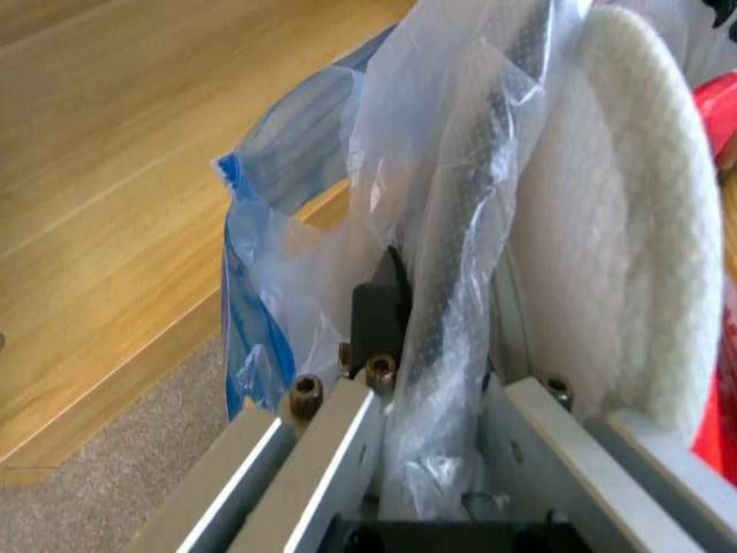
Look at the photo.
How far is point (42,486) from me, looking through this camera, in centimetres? 35.5
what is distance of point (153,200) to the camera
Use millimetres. 361
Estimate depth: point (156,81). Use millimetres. 398
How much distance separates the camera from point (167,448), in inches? 15.1
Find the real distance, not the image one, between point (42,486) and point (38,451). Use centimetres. 6.9
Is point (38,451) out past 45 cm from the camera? No.
